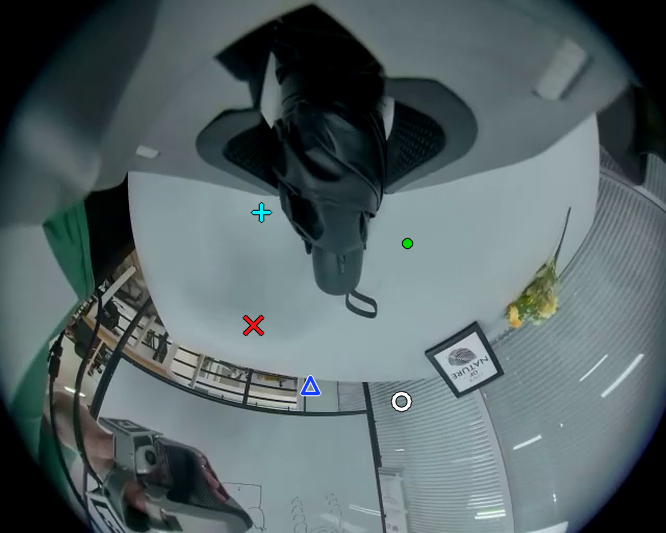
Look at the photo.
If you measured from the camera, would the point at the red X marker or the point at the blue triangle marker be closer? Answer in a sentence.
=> The point at the red X marker is in front.
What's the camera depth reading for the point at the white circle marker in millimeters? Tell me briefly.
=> About 692 mm from the camera.
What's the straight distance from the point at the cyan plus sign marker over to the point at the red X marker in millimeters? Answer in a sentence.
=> My estimate is 185 mm.
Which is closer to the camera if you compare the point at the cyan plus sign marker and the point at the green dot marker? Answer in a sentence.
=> It's the point at the cyan plus sign marker.
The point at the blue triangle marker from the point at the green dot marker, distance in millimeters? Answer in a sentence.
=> It comes to 2111 mm.
